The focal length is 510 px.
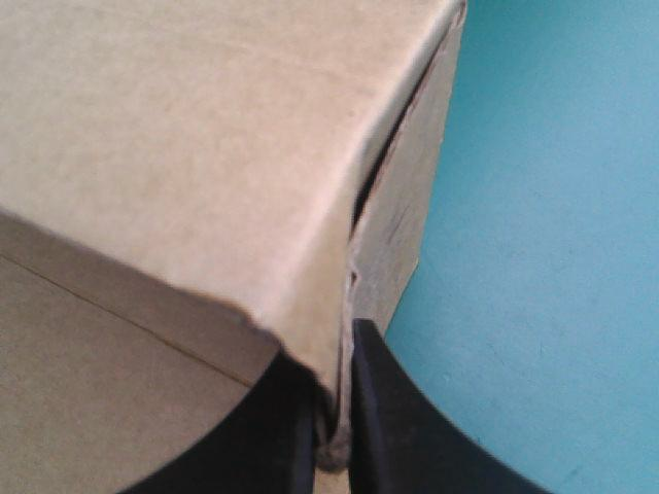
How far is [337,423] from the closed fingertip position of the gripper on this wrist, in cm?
2.3

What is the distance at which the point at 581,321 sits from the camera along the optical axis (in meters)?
0.252

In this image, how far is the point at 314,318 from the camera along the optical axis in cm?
9.8

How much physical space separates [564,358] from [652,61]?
0.181 meters

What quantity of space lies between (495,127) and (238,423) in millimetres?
259

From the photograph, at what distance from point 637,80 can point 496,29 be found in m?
0.086

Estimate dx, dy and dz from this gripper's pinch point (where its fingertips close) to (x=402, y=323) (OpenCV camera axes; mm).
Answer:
(37, 20, 141)

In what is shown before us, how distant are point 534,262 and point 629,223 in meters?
0.052

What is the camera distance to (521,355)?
25.1cm

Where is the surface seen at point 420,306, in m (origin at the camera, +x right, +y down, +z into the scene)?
(0.048, 0.043, 0.265)

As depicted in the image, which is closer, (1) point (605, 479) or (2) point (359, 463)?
(2) point (359, 463)

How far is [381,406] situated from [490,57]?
28.0 cm

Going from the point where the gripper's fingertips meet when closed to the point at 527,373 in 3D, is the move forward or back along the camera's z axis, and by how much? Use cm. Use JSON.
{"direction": "forward", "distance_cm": 12.5}

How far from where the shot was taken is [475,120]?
0.980 feet

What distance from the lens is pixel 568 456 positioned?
0.758 feet

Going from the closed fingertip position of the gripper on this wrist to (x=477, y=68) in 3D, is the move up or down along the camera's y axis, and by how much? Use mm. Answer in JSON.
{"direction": "up", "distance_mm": 126}

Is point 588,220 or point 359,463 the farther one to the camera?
point 588,220

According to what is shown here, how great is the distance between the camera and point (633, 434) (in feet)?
0.758

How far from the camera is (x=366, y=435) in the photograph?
0.075 meters

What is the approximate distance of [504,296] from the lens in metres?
0.261

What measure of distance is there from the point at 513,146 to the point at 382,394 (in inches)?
9.31

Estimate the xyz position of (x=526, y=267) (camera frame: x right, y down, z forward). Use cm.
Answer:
(10.3, 2.3, 26.5)

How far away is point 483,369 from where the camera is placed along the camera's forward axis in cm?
25.1

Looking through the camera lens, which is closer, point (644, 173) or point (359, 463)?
point (359, 463)

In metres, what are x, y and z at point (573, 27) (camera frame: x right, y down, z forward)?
(0.148, -0.119, 0.311)
